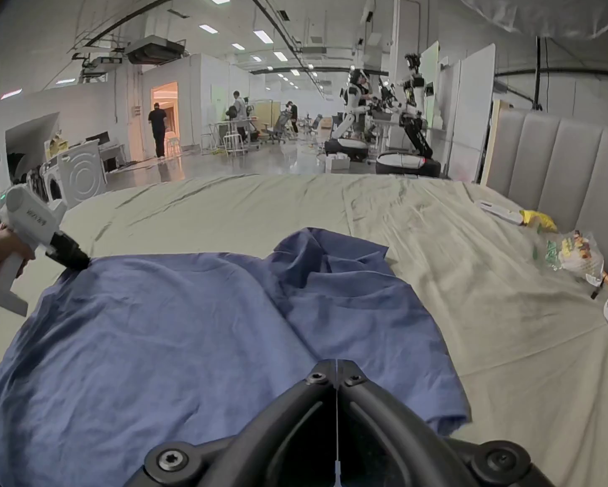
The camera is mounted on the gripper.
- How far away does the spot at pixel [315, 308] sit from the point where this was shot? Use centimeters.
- approx. 24.1cm
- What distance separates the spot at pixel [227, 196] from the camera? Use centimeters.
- approx. 62.9cm
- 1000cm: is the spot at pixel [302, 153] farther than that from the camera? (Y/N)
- N
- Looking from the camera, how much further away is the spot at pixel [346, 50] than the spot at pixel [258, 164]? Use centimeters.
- approx. 150.9cm
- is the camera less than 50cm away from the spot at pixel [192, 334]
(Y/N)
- Y
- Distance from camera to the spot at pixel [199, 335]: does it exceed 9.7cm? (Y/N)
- Y
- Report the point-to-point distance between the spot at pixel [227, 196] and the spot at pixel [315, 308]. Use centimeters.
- approx. 48.8cm
